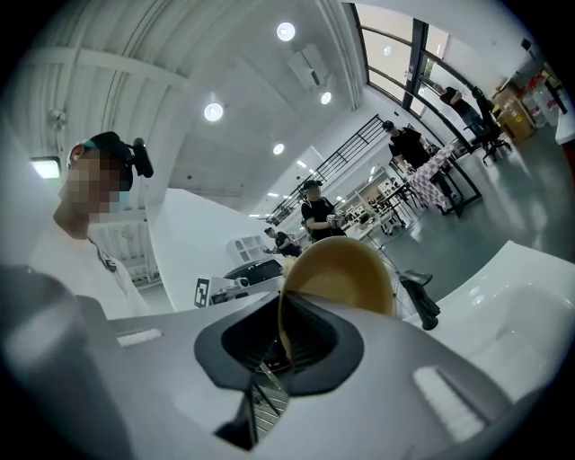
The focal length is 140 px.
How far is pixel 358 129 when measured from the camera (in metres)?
4.658

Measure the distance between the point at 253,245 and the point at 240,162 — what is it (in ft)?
14.304

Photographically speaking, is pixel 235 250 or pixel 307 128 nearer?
pixel 235 250

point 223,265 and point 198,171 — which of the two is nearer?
point 223,265

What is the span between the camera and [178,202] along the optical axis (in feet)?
8.377

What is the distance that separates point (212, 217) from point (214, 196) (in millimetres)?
4076

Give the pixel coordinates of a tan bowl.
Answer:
(349, 269)

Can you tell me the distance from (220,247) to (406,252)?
3264 millimetres

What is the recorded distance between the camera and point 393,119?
3.392 metres

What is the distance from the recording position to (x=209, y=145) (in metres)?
4.234

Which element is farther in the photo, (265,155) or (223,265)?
(265,155)

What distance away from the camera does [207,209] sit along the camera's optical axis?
3111 mm

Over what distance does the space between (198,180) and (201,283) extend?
6520 millimetres

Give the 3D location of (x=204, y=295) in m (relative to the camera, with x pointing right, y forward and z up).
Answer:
(-0.131, 0.189, -0.114)

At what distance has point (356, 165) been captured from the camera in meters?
4.758

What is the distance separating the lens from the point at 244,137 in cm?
474.0

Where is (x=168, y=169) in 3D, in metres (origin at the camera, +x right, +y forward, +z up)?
(-1.284, 1.163, 0.618)

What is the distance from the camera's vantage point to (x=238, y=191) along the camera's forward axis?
23.917 feet
